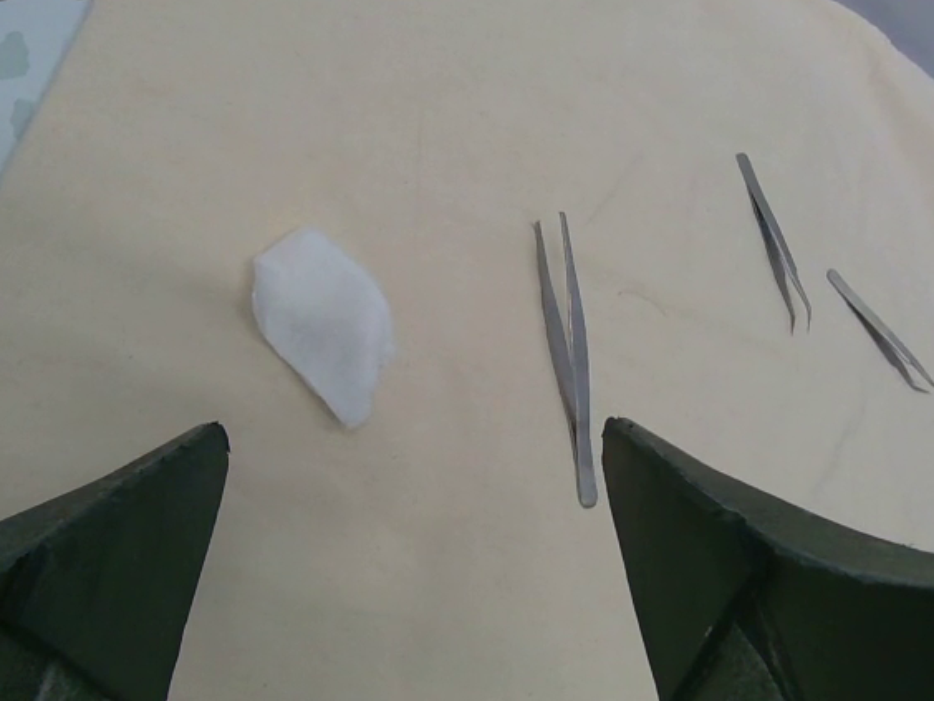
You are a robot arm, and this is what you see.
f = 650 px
### how far sideways is the tweezers seen at (567, 348) from the tool tip
Use a full sentence.
The off-center distance of the tweezers seen at (567, 348) from the gripper centerline is 6.3 cm to the right.

### At what distance from the camera does the cloth seen at (413, 88) appear? Use a full sentence.
The estimated depth of the cloth seen at (413, 88) from the camera is 29.9 cm.

### Would a 6 cm advance of the TCP along its approach vector fall short of the tweezers seen at (567, 348)?
yes

### Sideways distance, fingertips to the cloth seen at (413, 88)? Use a full sentence.
Centering the tool tip on the cloth seen at (413, 88) calls for a sideways translation of 0.8 cm to the left.

